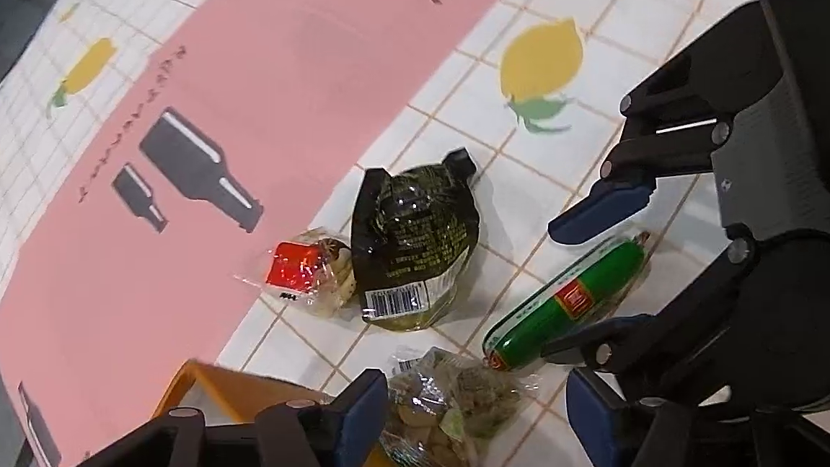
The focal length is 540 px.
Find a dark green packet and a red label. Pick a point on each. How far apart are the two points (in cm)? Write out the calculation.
Dark green packet: pixel (412, 242), depth: about 25.6 cm
Red label: pixel (307, 271), depth: about 23.9 cm
Difference in the image plane: about 4.9 cm
Depth difference = 25.6 - 23.9 = 1.7 cm
Straight-line distance = sqrt(difference in the image plane^2 + depth difference^2) = sqrt(4.9^2 + 1.7^2) = 5.2 cm
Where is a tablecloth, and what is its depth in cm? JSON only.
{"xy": [301, 59], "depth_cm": 35.3}
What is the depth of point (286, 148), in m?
0.33
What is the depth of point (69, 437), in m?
0.30
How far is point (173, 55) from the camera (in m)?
0.41
